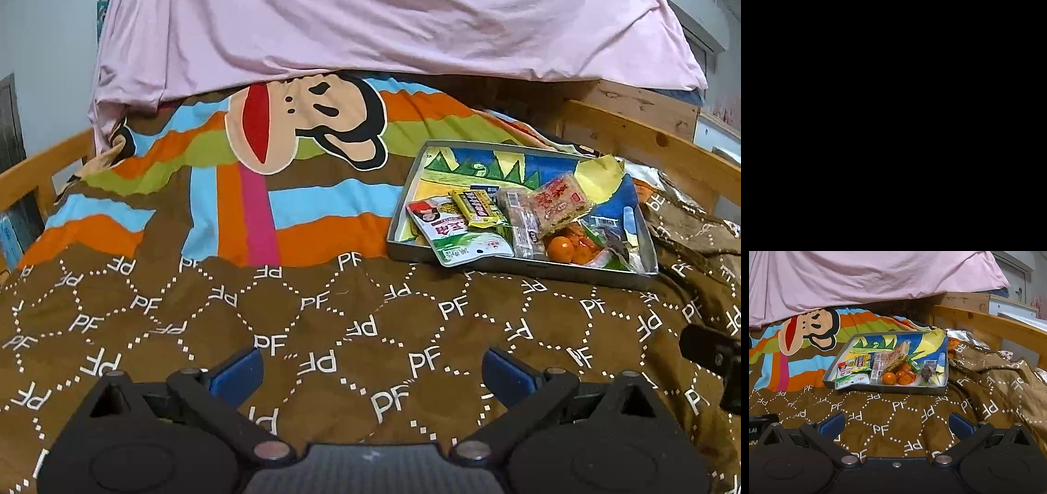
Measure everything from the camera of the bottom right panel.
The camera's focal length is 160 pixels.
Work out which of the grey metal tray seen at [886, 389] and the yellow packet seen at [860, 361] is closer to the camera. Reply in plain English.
Between the grey metal tray seen at [886, 389] and the yellow packet seen at [860, 361], the lens is nearest to the grey metal tray.
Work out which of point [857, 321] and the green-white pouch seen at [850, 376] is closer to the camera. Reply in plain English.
Between point [857, 321] and the green-white pouch seen at [850, 376], the lens is nearest to the green-white pouch seen at [850, 376].
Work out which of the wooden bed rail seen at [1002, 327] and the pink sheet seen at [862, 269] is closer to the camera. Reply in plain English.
Between the wooden bed rail seen at [1002, 327] and the pink sheet seen at [862, 269], the lens is nearest to the wooden bed rail.
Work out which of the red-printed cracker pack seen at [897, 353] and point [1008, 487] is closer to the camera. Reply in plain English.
Between the red-printed cracker pack seen at [897, 353] and point [1008, 487], the lens is nearest to point [1008, 487].
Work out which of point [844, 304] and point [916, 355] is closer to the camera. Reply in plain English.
Between point [844, 304] and point [916, 355], the lens is nearest to point [916, 355].
